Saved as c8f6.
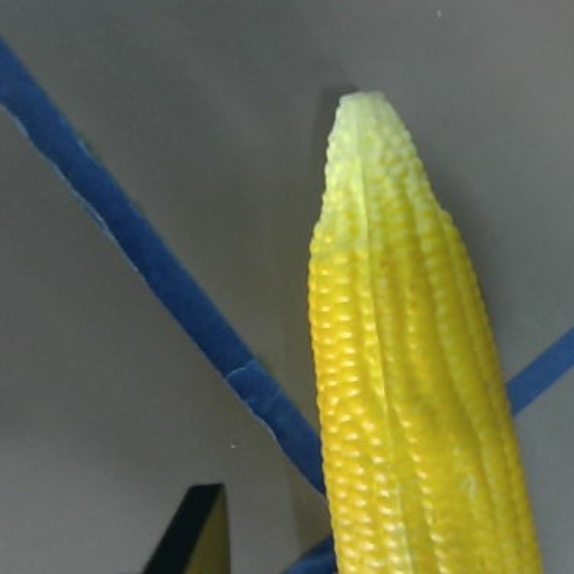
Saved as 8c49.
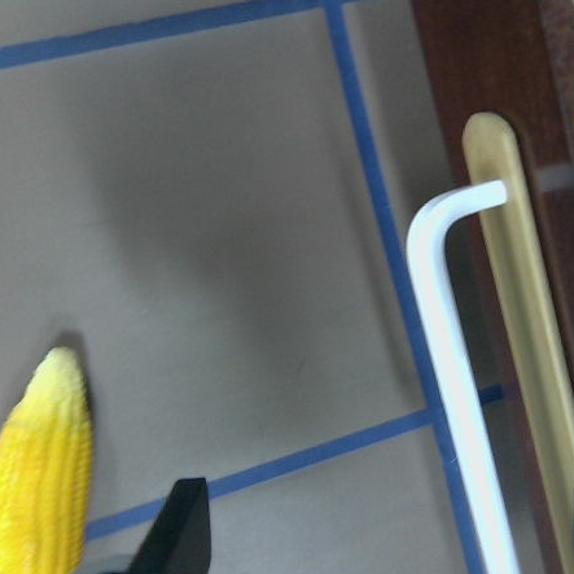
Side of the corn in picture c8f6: right.
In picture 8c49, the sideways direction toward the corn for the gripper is left.
